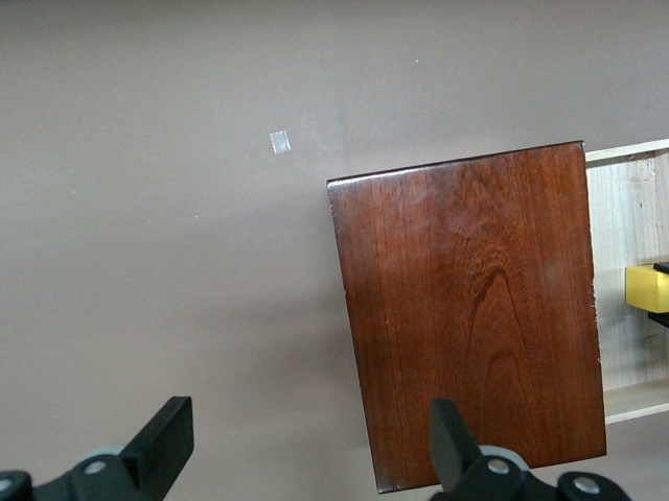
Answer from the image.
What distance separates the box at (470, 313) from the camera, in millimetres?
I'd say 414 millimetres.

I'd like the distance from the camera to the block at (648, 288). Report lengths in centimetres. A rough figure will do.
48 centimetres, roughly.

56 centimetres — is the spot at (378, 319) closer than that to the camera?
yes

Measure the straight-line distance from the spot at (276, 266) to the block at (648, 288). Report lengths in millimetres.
approx 485 millimetres

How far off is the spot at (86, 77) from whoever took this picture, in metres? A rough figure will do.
0.57 metres or so.

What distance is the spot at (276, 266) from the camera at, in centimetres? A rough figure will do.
Its depth is about 61 centimetres.

